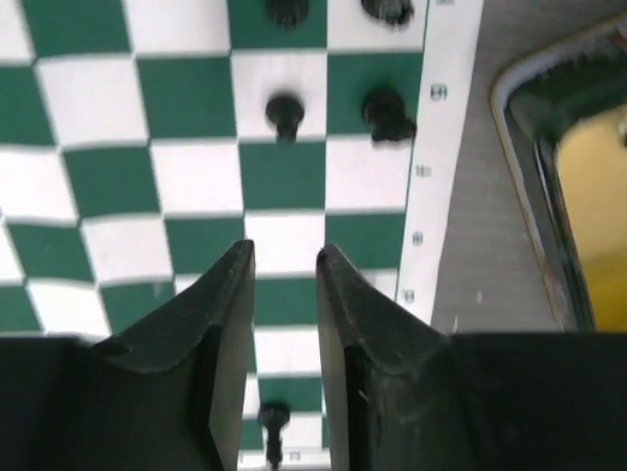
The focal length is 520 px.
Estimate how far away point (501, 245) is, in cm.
25.3
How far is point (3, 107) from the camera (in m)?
0.207
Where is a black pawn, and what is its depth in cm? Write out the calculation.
Pixel: (392, 128)
Edge pixels: (367, 124), (405, 109)
Span in pixels = sqrt((405 - 367)**2 + (124 - 109)**2) = 41 px
True span ~ 1.6 cm
Distance = focal length * true span / span in pixels = 520 * 1.6 / 41 = 20.3 cm
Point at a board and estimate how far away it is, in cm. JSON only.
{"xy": [45, 56], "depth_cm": 19.7}
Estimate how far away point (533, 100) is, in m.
0.181
